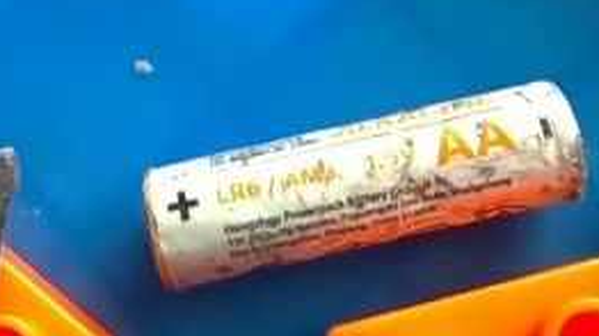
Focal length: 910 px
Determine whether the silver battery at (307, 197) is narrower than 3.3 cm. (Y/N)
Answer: Y.
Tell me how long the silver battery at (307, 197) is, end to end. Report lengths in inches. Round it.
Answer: 2 in.
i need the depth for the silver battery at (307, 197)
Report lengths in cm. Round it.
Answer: 10 cm.
